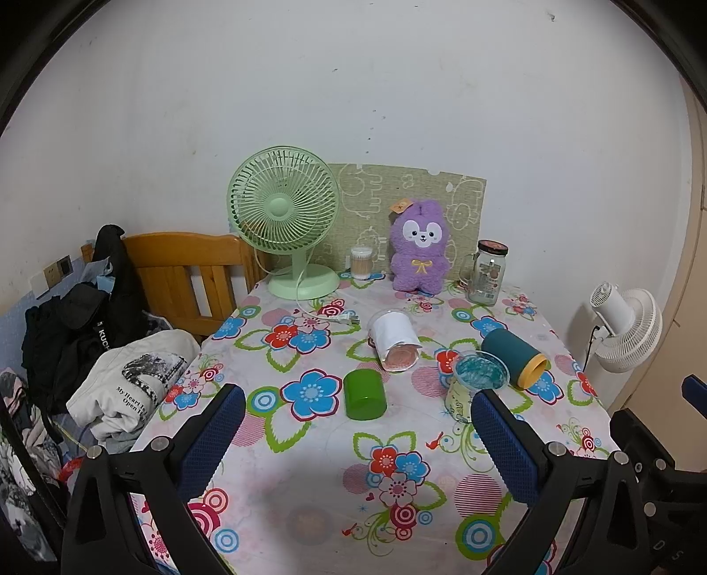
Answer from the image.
Should I advise someone starting from the purple plush toy to search to the right in the image for the green fan? Answer in JSON.
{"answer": "no"}

Turn this picture upside down. Is the green fan then on the right or left of the purple plush toy? Answer in JSON.
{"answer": "right"}

